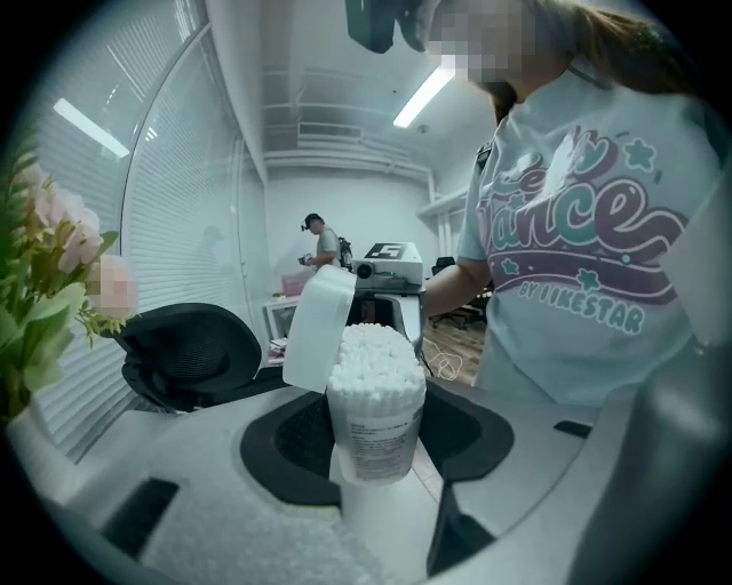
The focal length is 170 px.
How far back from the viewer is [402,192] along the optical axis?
301.2 centimetres

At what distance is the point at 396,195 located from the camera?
2.976 m

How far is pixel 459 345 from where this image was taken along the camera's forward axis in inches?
75.32

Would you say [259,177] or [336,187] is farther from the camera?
[336,187]

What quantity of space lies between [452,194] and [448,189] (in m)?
0.545

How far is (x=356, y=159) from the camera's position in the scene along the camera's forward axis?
2.263m

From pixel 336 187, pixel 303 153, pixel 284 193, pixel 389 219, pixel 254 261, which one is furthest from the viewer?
pixel 389 219

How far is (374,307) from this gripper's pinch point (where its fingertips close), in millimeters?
94

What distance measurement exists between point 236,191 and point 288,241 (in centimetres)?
125.3

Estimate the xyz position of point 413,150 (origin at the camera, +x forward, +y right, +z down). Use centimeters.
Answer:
(255.2, 75.2, -264.0)

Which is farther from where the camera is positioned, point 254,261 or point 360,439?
point 254,261

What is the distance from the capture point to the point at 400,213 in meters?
3.038

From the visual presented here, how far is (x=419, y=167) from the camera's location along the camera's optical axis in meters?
2.605

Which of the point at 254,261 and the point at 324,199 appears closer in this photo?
the point at 254,261

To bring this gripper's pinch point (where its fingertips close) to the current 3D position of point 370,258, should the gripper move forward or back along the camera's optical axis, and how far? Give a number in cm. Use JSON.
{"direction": "forward", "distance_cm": 11.1}

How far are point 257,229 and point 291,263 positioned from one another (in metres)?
0.731

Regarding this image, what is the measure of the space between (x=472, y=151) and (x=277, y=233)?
10.646ft

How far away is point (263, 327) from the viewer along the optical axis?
5.163 feet

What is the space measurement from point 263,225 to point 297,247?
0.574m

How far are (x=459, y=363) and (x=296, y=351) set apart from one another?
1.880 meters

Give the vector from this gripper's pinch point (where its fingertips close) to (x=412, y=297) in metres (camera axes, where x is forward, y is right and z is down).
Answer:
(0.077, 0.036, -0.050)

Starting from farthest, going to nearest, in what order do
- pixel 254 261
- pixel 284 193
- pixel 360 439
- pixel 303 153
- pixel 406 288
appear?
1. pixel 284 193
2. pixel 303 153
3. pixel 254 261
4. pixel 406 288
5. pixel 360 439

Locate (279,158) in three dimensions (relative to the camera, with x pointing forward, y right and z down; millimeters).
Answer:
(1903, -1317, -1954)

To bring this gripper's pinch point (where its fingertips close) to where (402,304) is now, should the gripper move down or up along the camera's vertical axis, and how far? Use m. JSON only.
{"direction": "up", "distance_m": 0.044}

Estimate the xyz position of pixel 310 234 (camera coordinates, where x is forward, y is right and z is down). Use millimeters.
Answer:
(2451, -932, -913)

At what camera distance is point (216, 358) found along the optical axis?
0.667 feet

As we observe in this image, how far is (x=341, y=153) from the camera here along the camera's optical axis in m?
2.098
